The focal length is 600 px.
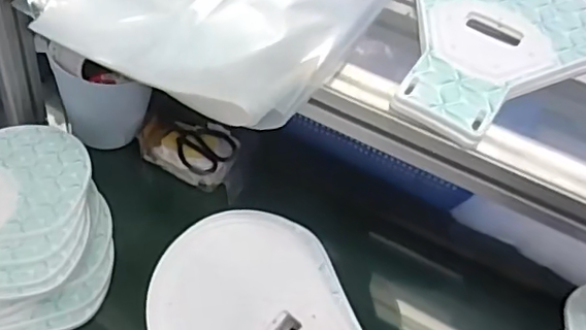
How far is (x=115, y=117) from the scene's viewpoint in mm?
756

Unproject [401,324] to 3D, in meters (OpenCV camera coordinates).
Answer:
(0.170, 0.256, 1.063)

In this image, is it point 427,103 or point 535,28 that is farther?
point 535,28

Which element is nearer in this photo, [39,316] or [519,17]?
[519,17]

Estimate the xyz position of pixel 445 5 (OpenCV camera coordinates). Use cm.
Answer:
(13.7, -14.8, 56.1)

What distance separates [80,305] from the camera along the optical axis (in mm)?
643

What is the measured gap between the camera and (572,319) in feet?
2.124

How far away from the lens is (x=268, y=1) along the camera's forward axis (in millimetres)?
520

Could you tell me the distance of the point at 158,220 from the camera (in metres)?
0.892

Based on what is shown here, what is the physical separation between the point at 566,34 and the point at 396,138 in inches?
7.65

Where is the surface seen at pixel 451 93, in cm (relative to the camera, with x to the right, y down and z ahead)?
(12.0, -5.8, 48.5)

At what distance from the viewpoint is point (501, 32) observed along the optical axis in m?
0.556

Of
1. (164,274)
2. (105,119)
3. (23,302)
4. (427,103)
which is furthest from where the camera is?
(105,119)

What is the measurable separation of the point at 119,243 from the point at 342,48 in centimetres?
52.1

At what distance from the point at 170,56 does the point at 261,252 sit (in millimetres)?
215

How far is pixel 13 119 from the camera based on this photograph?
74.7 centimetres

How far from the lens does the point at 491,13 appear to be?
0.566 m

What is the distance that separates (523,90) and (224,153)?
15.13 inches

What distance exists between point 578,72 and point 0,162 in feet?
1.979

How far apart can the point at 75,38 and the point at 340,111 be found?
0.235 m

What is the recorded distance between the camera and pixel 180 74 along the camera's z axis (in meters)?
0.468

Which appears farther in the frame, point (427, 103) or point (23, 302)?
point (23, 302)

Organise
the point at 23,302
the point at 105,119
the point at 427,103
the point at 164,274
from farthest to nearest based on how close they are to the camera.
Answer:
the point at 105,119 > the point at 23,302 > the point at 164,274 > the point at 427,103
